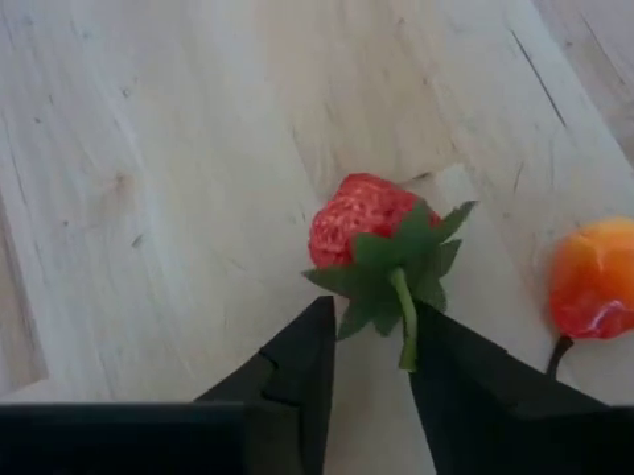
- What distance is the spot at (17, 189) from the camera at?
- About 130 millimeters from the camera.
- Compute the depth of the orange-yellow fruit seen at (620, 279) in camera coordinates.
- 93 millimeters.
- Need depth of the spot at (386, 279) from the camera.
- Looks like 98 millimeters.
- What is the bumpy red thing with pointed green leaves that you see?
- It looks like a strawberry, possibly an artificial one.
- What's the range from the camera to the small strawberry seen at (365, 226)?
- Estimated at 98 millimeters.
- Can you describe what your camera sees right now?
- I'm looking down at a pale wooden surface with two pieces of fruit on it. A red strawberry with green leaves and a stem is by my dark gripper fingers, and a shiny red and orange-yellow fruit with a dark stem is at the right edge of the view.
